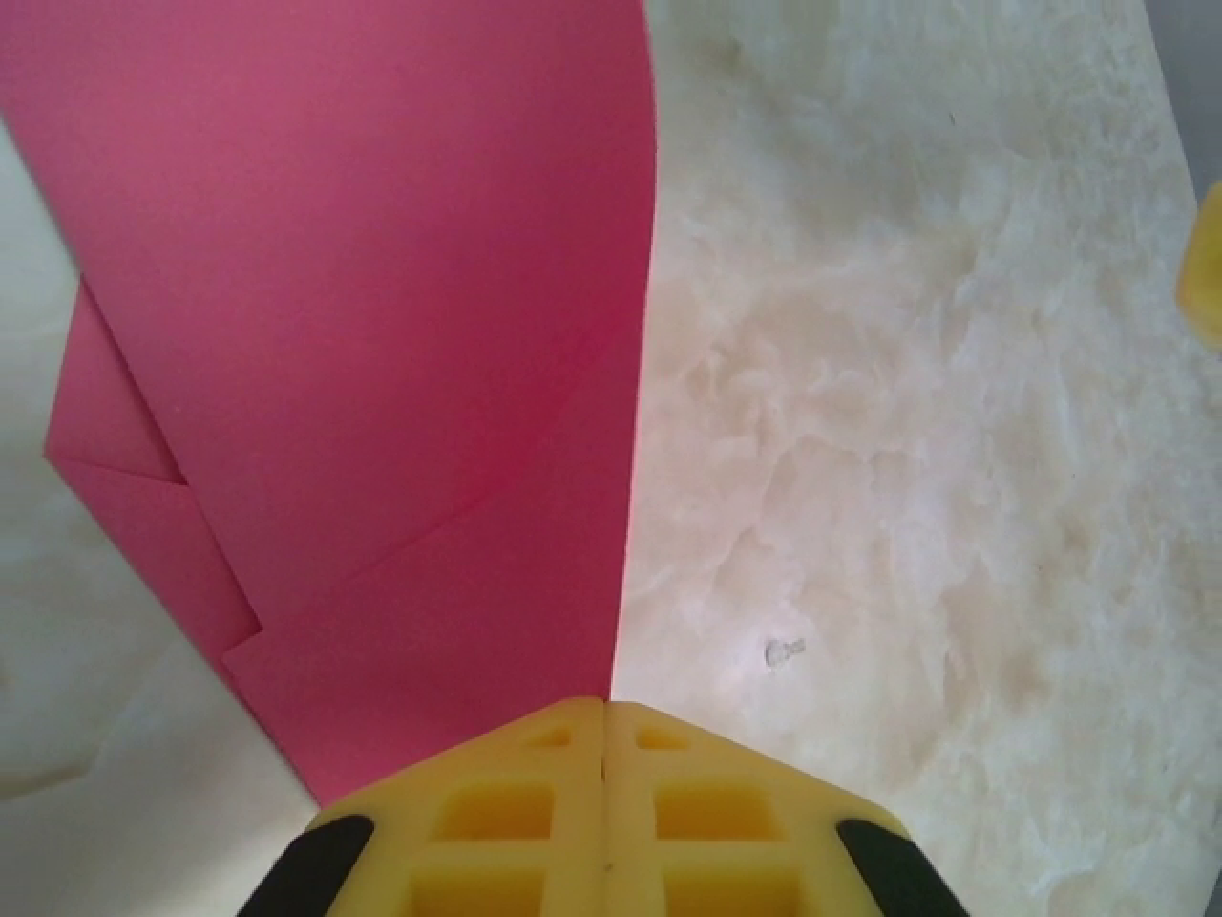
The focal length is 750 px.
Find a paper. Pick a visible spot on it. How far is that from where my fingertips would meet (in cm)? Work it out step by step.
Where the fingertips would meet: at (605, 739), depth ≈ 9.4 cm
Paper: at (354, 224), depth ≈ 13.2 cm
Ahead = object depth - fingertip depth = 13.2 - 9.4 = 3.8 cm
Right of the fingertips ≈ -4.4 cm
Down from the fingertips ≈ -7.7 cm
Total distance = √(ahead² + right² + down²) = √(3.8² + (-4.4)² + (-7.7)²) = 9.6 cm
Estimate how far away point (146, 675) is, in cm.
10.6
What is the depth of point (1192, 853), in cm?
31.2
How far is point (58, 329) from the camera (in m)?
0.10
